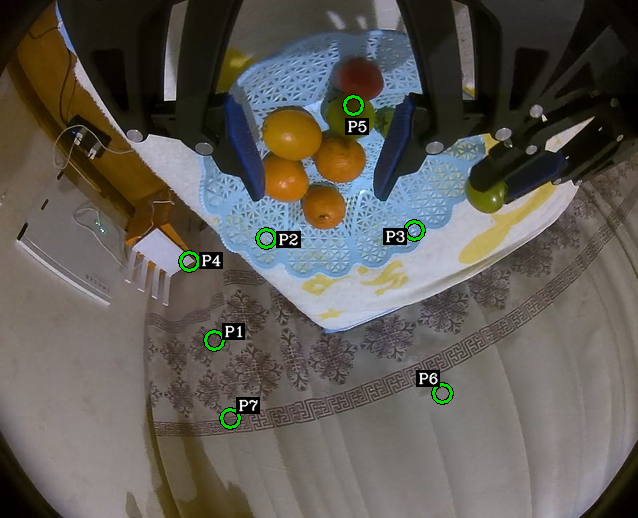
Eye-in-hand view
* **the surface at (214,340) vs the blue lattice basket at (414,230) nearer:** The blue lattice basket at (414,230).
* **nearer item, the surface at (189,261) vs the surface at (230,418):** The surface at (230,418).
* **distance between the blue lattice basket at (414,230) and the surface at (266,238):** 5.8 inches.
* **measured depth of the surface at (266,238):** 8.3 inches.
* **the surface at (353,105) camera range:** 5.4 inches.
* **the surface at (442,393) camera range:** 17.9 inches.
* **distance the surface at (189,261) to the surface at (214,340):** 14.1 inches.
